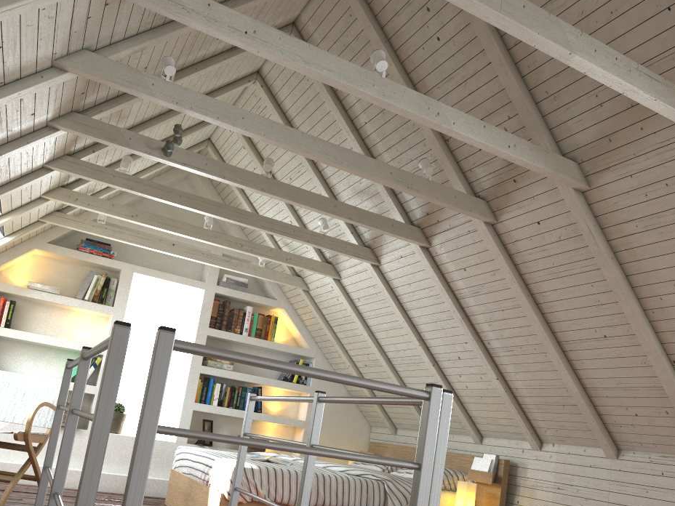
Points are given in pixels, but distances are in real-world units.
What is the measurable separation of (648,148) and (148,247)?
357 cm

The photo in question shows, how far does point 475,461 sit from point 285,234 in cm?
203

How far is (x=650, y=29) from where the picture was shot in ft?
7.54

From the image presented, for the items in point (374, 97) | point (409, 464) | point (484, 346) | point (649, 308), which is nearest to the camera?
point (409, 464)

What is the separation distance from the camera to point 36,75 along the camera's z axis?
8.24 ft

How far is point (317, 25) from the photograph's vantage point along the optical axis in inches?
143

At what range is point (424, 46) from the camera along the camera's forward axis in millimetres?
3120

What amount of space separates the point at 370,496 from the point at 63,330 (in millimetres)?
2925

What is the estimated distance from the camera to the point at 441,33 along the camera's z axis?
3008 millimetres

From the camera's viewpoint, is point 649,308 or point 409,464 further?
point 649,308

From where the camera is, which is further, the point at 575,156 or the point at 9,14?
the point at 575,156

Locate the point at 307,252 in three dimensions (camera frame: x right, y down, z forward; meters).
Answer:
(-0.24, 0.00, 5.10)

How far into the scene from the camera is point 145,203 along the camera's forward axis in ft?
18.7

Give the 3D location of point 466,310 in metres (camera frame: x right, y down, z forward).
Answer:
(0.79, 0.35, 3.90)

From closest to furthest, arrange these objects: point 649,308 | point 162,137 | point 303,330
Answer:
point 649,308, point 162,137, point 303,330

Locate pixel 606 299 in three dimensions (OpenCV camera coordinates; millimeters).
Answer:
(1276, 222, 3017)

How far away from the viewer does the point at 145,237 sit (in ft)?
16.1

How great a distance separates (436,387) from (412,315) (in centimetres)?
292

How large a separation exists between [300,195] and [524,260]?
1.23 meters

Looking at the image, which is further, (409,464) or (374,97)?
(374,97)

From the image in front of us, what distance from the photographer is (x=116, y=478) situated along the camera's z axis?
4.87 meters

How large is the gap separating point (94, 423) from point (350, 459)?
0.54 metres

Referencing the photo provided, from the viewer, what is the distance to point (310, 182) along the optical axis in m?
4.51
